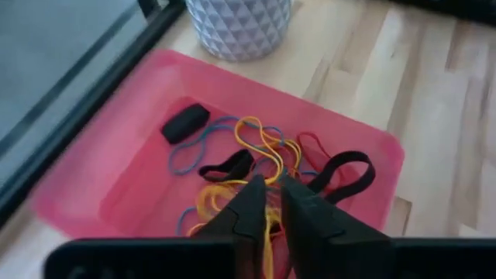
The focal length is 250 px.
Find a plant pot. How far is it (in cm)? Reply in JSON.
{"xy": [240, 25], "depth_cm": 27.1}
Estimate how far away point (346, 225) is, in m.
0.063
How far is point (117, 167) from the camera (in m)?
0.275
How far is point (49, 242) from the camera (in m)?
0.247
